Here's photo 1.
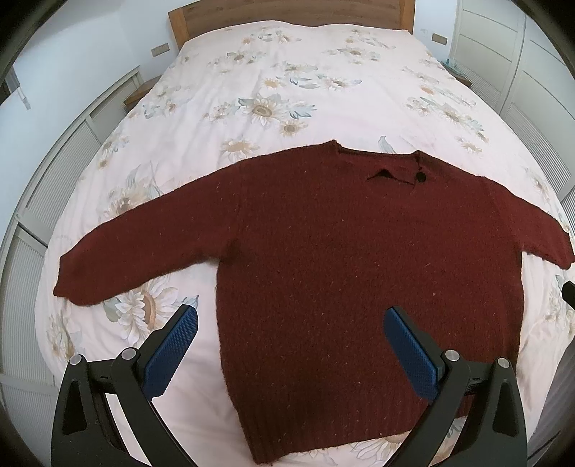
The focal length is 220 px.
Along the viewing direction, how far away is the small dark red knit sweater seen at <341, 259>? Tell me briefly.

I'd estimate 266 mm.

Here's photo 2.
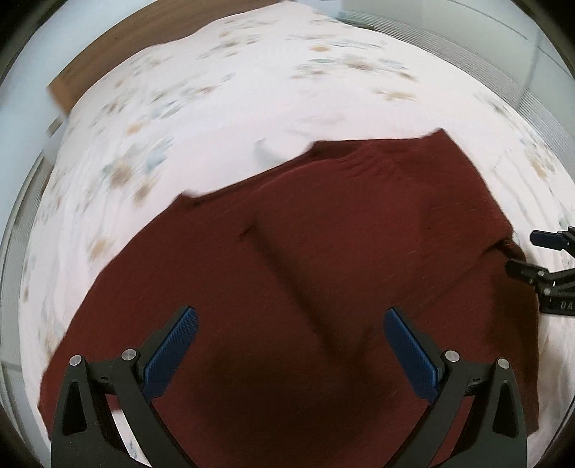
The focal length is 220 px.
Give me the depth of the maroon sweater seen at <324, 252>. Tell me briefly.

Approximately 185 mm.

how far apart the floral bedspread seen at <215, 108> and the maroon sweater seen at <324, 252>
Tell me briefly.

About 338 mm apart.

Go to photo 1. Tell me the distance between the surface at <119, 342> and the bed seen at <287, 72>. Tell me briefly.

I get 868 mm.

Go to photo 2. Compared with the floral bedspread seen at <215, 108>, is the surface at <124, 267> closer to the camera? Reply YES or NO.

YES

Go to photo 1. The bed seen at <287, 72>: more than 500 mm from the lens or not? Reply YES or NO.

YES

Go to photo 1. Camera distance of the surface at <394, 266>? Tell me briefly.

256 mm or so.

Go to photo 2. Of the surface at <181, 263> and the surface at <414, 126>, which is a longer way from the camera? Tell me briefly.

I think the surface at <414, 126>.

